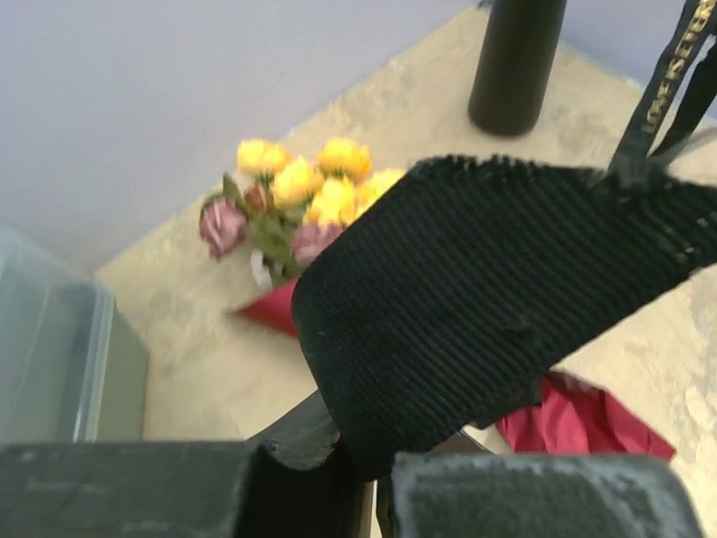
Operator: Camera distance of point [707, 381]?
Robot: around 46.1 cm
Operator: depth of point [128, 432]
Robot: around 44.0 cm
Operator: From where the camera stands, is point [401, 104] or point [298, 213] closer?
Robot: point [298, 213]
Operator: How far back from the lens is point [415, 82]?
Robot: around 71.0 cm
